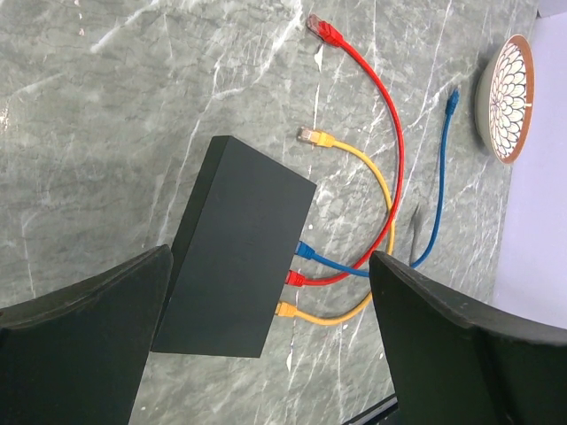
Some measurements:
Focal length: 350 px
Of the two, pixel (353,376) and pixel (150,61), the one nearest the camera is pixel (150,61).
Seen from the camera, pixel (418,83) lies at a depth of 44.2 centimetres.
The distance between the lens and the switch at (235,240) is 26.1 centimetres.
